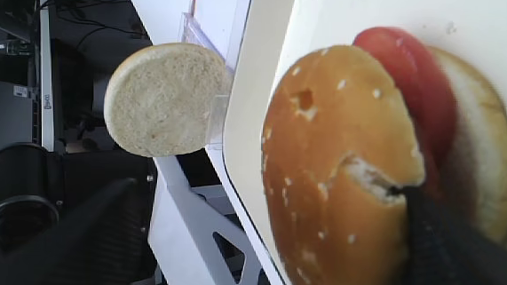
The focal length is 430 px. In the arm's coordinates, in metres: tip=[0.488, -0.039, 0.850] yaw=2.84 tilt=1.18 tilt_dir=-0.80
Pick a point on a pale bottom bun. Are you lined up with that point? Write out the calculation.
Pale bottom bun: at (483, 152)
Going straight down, the gripper lands at: (290, 211)
Offset right in the image ~ 0.018 m
Offset up in the image ~ 0.016 m
Image right, in the arm's axes = (cos(yaw), sin(yaw)) = (cos(2.84), sin(2.84)) = (-0.955, 0.297)
Image up, in the arm's axes = (-sin(yaw), cos(yaw)) = (-0.297, -0.955)
Move = offset right * image right + offset up * image up = 0.018 * (-0.955, 0.297) + 0.016 * (-0.297, -0.955) = (-0.022, -0.010) m
New position = tip + move = (0.488, -0.039) + (-0.022, -0.010) = (0.466, -0.049) m
Length of the move = sqrt((-0.022)**2 + (-0.010)**2) = 0.024 m
Lined up (within 0.02 m)? 0.024 >= 0.02, so no
